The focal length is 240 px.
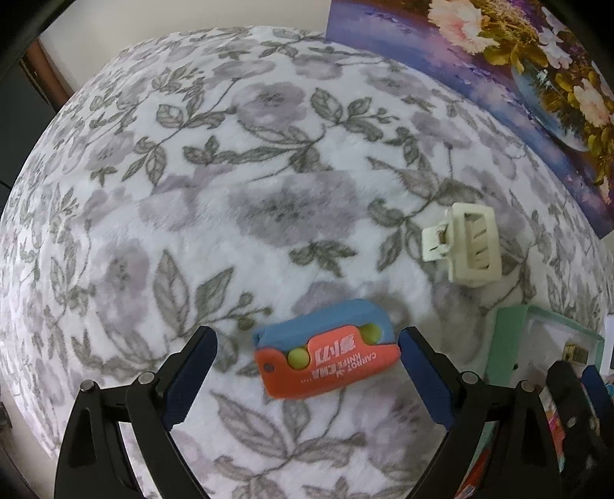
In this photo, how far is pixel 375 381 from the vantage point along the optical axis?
12.1 cm

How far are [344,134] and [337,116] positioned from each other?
0.072 feet

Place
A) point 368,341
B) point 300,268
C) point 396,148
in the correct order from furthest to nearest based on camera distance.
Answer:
point 396,148, point 300,268, point 368,341

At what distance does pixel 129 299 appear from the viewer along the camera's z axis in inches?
4.86

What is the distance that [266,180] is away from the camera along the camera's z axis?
0.131 meters

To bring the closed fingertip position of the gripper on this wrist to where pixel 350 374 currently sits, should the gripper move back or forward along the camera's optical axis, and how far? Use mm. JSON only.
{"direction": "back", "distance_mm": 29}

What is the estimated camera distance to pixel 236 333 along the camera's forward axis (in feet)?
0.407

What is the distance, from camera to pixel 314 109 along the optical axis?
0.531 feet

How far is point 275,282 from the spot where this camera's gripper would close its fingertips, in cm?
3.0

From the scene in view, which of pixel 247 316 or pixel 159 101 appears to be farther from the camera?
pixel 159 101

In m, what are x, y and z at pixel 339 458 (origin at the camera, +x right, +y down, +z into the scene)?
(0.021, 0.121, 0.108)

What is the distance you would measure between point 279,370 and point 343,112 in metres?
0.189

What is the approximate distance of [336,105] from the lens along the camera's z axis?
0.164 metres

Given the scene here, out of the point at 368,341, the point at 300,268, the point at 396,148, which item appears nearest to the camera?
the point at 368,341

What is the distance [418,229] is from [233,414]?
0.535ft

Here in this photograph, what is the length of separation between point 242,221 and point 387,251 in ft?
0.293

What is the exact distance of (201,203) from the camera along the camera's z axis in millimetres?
126

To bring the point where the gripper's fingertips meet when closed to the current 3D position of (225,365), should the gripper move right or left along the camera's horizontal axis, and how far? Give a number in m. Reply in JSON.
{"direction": "left", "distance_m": 0.046}

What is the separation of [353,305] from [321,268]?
0.099 feet

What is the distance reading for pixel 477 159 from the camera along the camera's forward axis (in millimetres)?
159

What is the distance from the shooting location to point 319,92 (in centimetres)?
16.8

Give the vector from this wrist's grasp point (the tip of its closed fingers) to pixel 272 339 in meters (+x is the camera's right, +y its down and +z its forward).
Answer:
(-0.016, 0.002, -0.022)

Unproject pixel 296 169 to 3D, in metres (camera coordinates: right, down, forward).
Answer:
(-0.006, -0.063, 0.147)

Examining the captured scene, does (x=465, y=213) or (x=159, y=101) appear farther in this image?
(x=159, y=101)

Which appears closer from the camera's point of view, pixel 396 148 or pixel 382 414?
pixel 382 414

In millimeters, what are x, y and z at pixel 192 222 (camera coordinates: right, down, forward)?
(-70, -26, 132)
